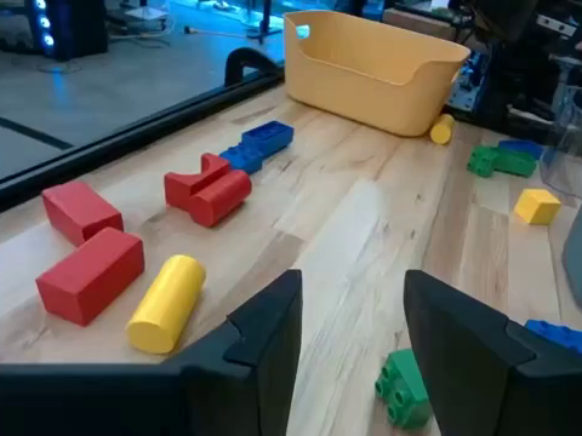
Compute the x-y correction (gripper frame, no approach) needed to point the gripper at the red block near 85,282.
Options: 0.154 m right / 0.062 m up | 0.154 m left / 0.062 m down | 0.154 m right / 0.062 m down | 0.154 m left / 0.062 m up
0.154 m left / 0.062 m down
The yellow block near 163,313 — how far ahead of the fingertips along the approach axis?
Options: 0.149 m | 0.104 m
0.104 m
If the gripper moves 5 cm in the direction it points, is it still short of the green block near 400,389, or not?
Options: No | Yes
Yes
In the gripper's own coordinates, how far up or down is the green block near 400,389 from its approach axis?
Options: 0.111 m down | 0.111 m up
0.111 m down
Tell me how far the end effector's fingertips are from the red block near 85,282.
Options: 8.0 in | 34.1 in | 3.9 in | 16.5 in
8.0 in
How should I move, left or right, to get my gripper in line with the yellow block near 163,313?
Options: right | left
left
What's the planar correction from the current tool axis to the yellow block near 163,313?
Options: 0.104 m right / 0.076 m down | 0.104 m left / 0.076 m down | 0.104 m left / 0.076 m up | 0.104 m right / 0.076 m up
0.104 m left / 0.076 m down
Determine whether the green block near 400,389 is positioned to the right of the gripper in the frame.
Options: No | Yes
Yes
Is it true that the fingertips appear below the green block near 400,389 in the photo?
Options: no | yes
no
